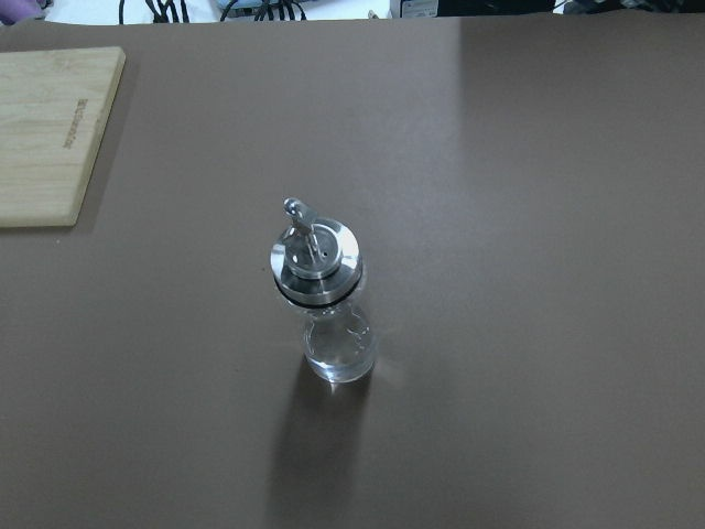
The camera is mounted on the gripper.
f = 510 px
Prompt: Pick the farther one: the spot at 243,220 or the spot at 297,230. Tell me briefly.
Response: It's the spot at 243,220.

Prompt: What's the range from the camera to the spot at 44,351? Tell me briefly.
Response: It's 17.6 inches away.

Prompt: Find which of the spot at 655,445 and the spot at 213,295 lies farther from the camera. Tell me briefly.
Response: Probably the spot at 213,295.

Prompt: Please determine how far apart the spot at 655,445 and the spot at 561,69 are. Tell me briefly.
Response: About 15.5 inches.

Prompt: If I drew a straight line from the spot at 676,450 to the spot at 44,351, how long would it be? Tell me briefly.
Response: The distance is about 20.5 inches.

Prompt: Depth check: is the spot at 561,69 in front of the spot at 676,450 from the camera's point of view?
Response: no

